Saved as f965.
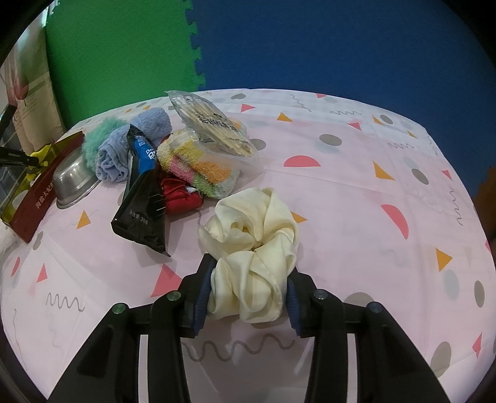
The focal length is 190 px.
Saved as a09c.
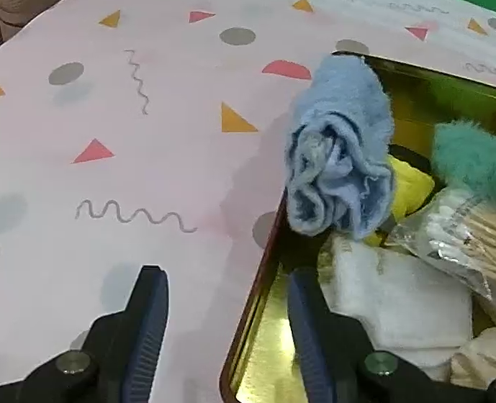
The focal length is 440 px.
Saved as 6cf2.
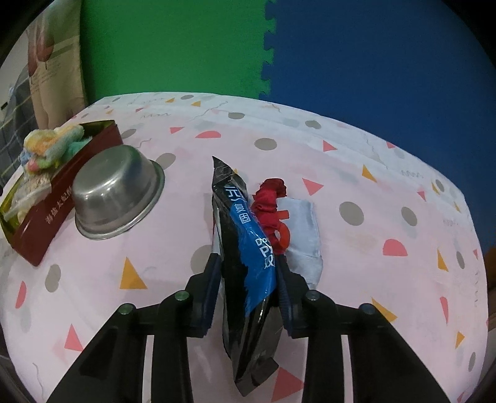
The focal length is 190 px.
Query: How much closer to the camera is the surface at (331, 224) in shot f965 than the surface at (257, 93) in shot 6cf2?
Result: 230 mm.
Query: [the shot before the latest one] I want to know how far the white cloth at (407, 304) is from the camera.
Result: 196 mm.
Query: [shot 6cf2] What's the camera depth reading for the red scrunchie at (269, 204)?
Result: 151 mm.
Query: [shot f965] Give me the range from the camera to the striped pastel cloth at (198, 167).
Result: 132 mm.
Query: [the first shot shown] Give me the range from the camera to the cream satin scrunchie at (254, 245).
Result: 102 mm.
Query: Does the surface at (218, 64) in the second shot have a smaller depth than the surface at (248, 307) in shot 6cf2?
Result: No.
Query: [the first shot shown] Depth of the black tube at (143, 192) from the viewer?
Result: 112 mm.
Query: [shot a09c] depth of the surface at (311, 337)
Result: 94 mm.
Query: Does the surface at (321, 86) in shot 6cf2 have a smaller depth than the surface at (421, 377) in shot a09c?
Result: No.
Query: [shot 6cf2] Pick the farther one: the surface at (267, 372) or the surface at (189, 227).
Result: The surface at (189, 227).
